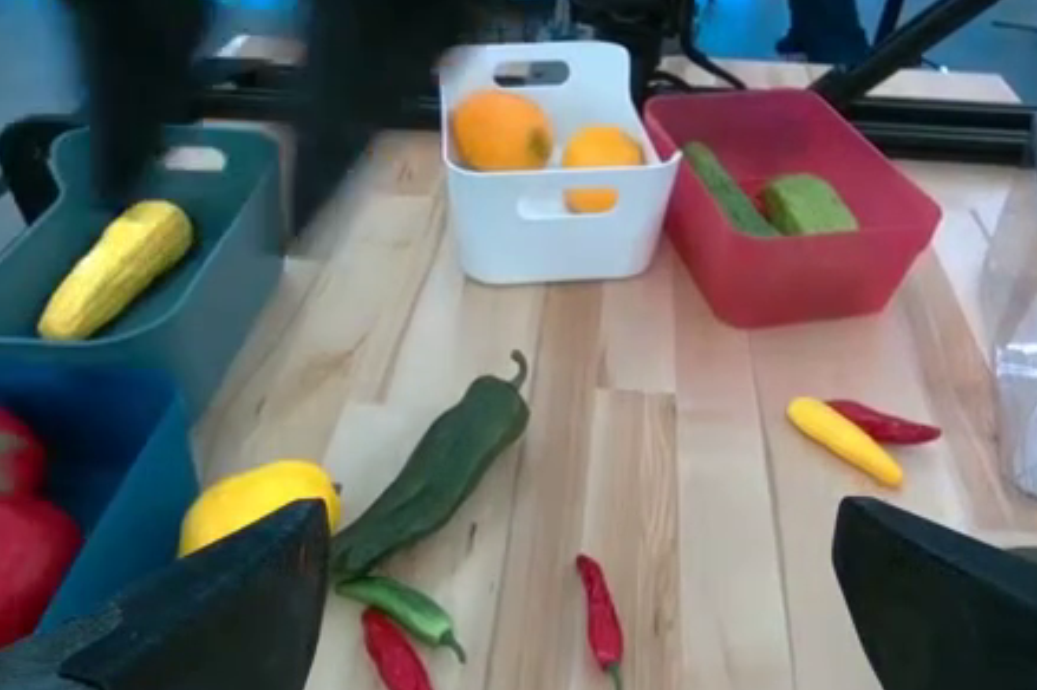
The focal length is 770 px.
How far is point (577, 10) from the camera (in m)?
0.593
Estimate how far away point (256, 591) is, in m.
0.083
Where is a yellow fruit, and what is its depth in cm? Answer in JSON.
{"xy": [256, 492], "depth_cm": 31.2}
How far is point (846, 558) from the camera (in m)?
0.105
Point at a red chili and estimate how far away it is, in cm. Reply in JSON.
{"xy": [608, 646], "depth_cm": 30.1}
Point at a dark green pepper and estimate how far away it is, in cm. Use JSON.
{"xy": [461, 445], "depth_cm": 35.2}
